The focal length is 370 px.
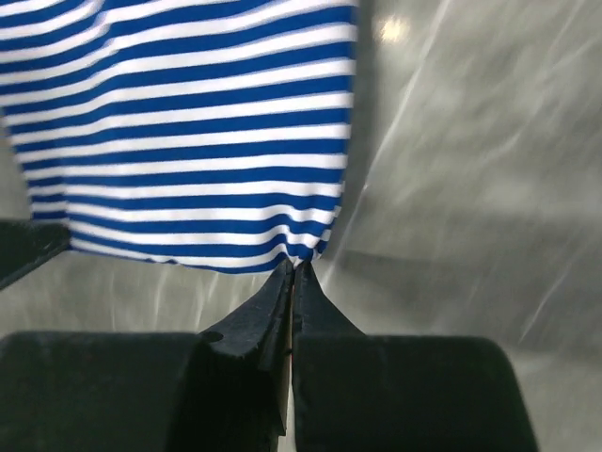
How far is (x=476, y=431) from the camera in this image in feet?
0.094

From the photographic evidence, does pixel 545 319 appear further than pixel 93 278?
No

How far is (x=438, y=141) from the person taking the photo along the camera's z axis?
5.05 inches

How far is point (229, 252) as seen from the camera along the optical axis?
0.170 meters

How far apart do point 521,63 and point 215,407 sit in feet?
0.408

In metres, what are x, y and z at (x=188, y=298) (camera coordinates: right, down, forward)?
(-0.067, 0.041, 0.205)

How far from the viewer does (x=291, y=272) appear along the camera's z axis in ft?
0.422

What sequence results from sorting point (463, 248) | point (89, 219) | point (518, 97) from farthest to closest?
point (89, 219) → point (463, 248) → point (518, 97)

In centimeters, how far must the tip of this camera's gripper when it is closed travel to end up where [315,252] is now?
1.4

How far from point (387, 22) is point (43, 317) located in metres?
0.309

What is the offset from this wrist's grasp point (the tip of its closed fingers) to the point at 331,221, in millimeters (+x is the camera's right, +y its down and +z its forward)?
(15, -19, -1)

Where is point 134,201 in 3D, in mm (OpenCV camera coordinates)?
(-85, -11, 181)

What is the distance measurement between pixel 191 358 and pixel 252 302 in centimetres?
6.6

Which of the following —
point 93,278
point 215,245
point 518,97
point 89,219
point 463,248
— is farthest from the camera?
point 93,278

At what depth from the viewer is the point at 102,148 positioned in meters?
0.178

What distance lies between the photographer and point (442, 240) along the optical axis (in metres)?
0.139

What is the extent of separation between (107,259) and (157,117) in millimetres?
108

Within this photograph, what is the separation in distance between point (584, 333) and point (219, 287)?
158 mm

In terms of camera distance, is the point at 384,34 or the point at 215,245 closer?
the point at 384,34

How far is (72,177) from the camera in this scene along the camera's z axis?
0.195 m

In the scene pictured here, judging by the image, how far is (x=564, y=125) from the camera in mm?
113

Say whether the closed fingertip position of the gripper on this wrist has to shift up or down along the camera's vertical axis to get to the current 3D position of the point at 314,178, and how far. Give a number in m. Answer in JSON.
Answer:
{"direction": "up", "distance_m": 0.036}

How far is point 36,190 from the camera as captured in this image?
20.8cm

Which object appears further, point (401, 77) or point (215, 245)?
point (215, 245)

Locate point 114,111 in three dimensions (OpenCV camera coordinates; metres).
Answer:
(-0.088, -0.051, 0.167)

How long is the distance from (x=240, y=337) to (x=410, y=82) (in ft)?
0.329

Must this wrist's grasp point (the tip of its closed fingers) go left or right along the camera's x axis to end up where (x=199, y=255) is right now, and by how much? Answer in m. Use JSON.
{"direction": "left", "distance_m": 0.047}
